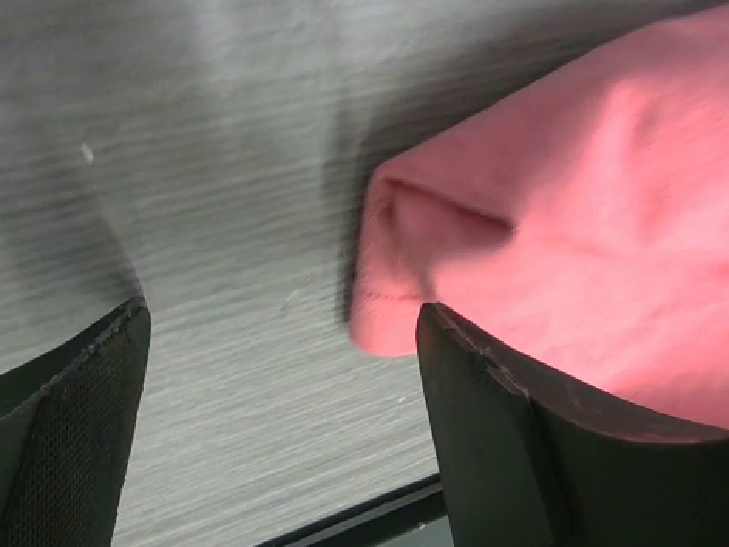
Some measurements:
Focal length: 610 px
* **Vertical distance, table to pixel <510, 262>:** 3.9 centimeters
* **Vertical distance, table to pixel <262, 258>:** 0.0 centimeters
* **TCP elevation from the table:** 1.5 centimeters
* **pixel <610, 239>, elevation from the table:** 4.7 centimeters
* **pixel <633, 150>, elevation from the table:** 4.3 centimeters
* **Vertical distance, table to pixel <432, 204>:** 2.3 centimeters
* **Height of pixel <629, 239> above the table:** 4.8 centimeters
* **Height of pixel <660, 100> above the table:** 4.1 centimeters
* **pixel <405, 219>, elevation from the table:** 2.0 centimeters
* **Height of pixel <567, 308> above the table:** 3.5 centimeters
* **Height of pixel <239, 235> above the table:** 0.0 centimeters
